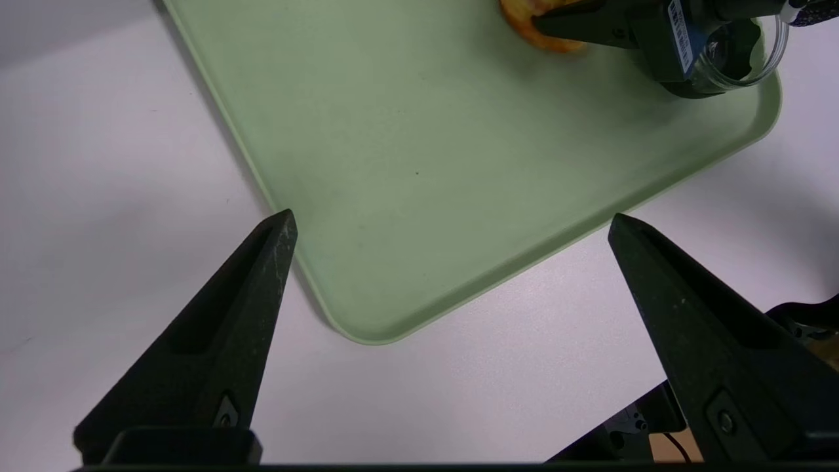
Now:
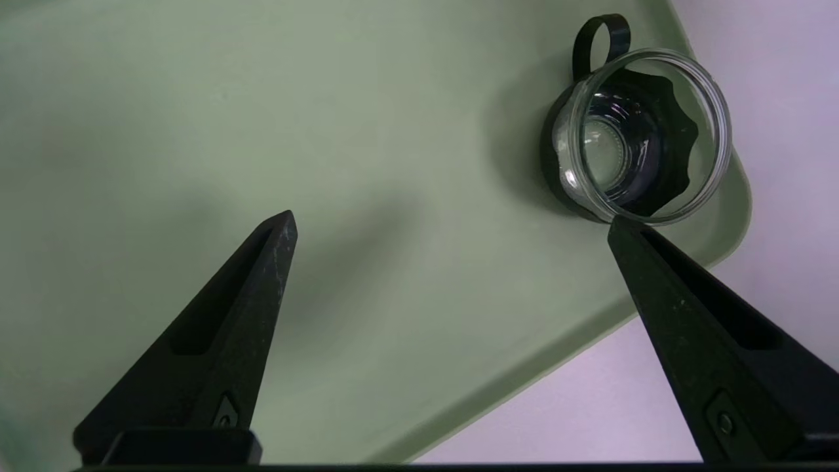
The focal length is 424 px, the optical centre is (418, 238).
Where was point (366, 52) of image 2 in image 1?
out of view
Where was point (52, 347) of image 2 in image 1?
[299, 141]
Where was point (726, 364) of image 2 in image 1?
on the gripper
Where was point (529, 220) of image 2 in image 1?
[630, 97]
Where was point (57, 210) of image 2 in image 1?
[311, 37]
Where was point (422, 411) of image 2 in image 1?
[550, 229]
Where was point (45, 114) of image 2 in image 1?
out of view
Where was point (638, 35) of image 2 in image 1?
out of view
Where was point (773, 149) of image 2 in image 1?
[794, 70]
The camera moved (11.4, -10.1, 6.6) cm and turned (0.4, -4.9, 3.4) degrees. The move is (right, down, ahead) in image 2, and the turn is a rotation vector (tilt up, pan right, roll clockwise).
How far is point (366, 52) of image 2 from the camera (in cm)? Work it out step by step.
In image 1: out of view, so can't triangulate
Estimated depth ≈ 21.0 cm
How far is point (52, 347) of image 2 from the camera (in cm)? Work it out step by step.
In image 1: (299, 141)
Lens distortion: small
With the camera's turn undone = (299, 141) rotated by (-0.4, 4.9, -3.4) degrees = (332, 152)
Parallax in x = 332 - 52 = 280 px
Pixels from centre = 332 - 418 = -86 px
Depth = (focal length × move right - pixels from centre × move ahead) / parallax = (424 × 11.4 - (-86) × 6.6) / 280 = (4833.6 - (-567.6)) / 280 = 5401.2 / 280 = 19.3 cm
